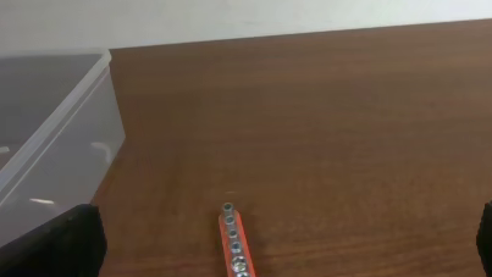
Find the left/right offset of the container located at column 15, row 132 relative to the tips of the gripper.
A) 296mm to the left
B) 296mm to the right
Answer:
A
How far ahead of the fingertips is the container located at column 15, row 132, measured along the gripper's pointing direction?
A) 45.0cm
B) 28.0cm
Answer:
B
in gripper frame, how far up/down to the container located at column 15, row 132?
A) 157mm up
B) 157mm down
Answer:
B
